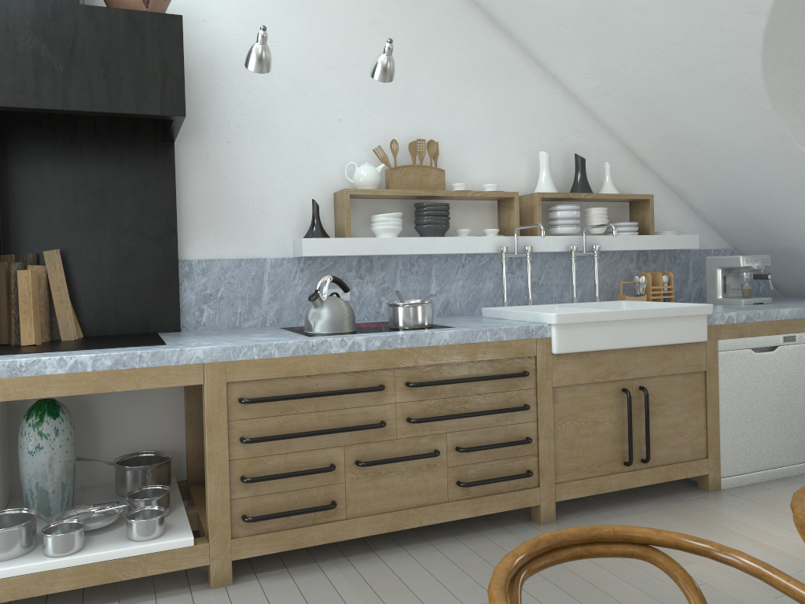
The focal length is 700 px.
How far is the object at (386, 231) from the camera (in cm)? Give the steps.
Endpoints: (370, 228), (402, 230)
True size ~ 17.7 cm
Apparent size = sqrt((402 - 370)**2 + (230 - 228)**2) = 32 px
Distance from the camera = focal length * true size / apparent size = 700 * 17.7 / 32 = 387.2 cm
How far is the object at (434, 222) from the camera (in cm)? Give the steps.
Endpoints: (414, 221), (449, 223)
True size ~ 20.4 cm
Apparent size = sqrt((449 - 414)**2 + (223 - 221)**2) = 35 px
Distance from the camera = focal length * true size / apparent size = 700 * 20.4 / 35 = 408.0 cm
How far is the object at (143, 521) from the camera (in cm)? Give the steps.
Endpoints: (126, 524), (164, 524)
True size ~ 15.6 cm
Apparent size = 164 - 126 = 38 px
Distance from the camera = focal length * true size / apparent size = 700 * 15.6 / 38 = 287.4 cm
